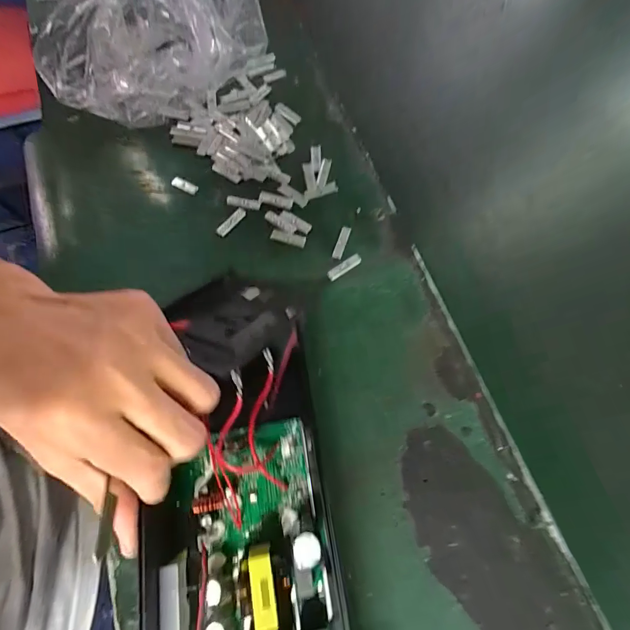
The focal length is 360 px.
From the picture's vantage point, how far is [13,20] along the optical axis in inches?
23.45

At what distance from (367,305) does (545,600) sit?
0.221m

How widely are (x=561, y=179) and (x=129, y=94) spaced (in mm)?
899

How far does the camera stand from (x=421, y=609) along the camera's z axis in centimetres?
22.2

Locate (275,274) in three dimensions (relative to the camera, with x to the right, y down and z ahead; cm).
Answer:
(-3.3, -3.3, 29.5)

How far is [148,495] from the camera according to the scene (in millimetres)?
180

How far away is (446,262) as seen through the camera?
1.014 meters

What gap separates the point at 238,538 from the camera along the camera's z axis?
0.229 m

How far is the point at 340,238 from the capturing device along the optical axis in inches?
12.08

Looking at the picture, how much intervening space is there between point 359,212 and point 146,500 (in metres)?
0.261

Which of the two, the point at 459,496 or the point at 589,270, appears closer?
the point at 459,496

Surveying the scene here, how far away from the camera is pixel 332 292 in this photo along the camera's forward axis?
290mm

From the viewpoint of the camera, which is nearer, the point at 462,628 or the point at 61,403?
the point at 61,403

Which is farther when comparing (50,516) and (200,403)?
(50,516)

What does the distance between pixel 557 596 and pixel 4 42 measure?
3.235 feet

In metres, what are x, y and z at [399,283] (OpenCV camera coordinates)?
(0.069, -0.025, 0.294)

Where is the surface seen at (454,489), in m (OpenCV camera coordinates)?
(0.095, 0.119, 0.245)

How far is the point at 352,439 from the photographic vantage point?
25.5 centimetres

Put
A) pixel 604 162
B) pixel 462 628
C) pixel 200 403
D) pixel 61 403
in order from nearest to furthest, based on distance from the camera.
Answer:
pixel 61 403 → pixel 200 403 → pixel 462 628 → pixel 604 162

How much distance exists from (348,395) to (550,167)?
2.811 feet

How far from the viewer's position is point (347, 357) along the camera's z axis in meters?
0.270

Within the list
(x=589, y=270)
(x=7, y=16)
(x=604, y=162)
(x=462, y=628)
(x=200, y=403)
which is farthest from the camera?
(x=589, y=270)

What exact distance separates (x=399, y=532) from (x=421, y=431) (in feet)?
0.217
